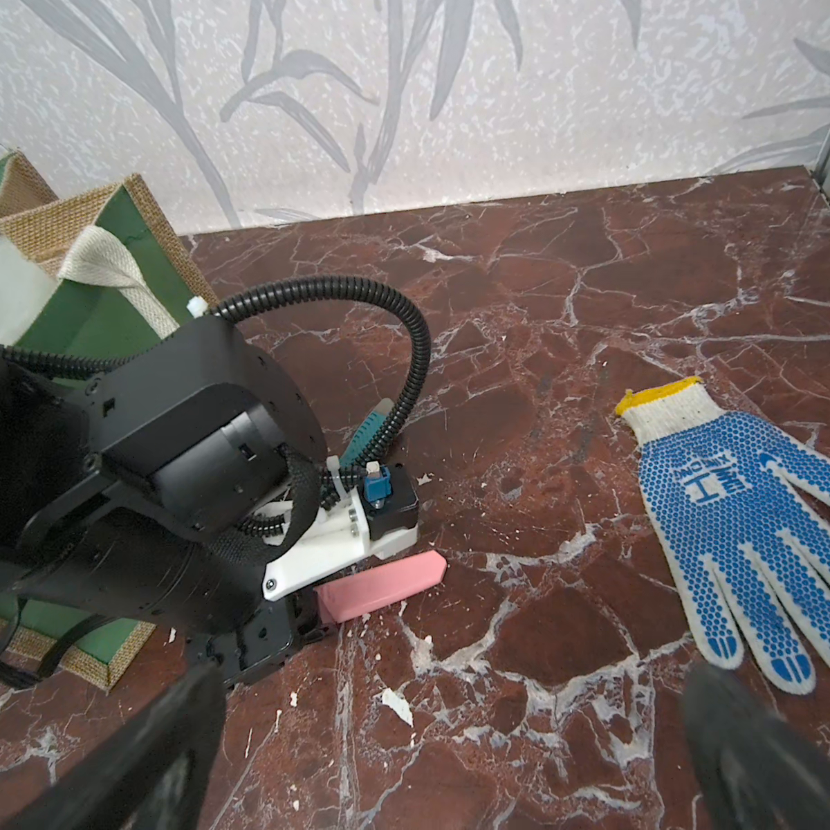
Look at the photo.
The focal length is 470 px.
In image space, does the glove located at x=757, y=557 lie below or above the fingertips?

Above

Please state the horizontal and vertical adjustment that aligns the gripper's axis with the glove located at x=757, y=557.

Right by 20.8 centimetres, then down by 13.3 centimetres

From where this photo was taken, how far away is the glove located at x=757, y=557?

31.7 centimetres

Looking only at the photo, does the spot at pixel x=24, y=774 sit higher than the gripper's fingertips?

No

